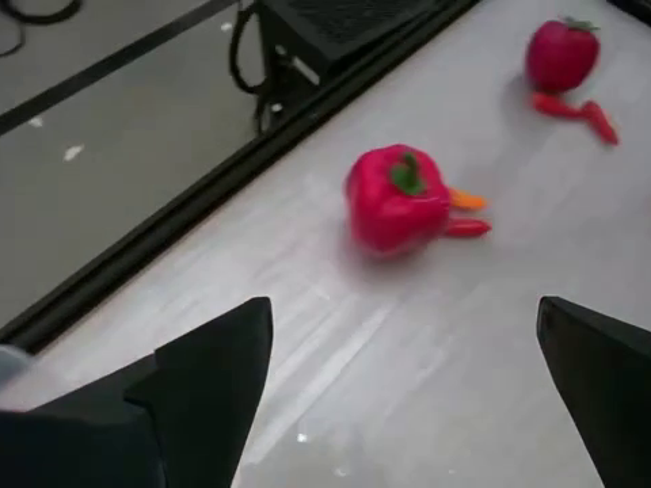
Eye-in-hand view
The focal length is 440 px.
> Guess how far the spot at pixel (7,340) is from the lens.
Roughly 30.1 cm.
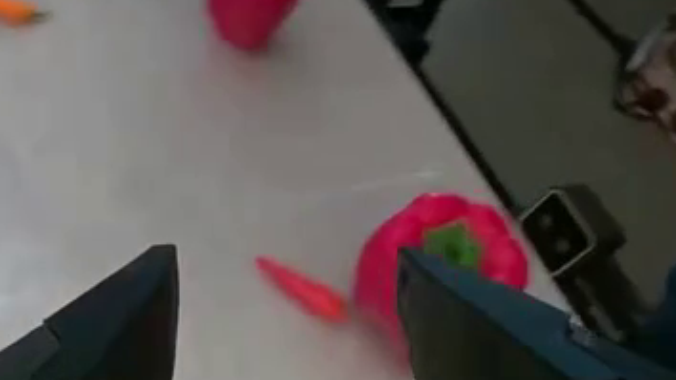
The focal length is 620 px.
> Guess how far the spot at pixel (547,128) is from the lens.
Roughly 191.6 cm.
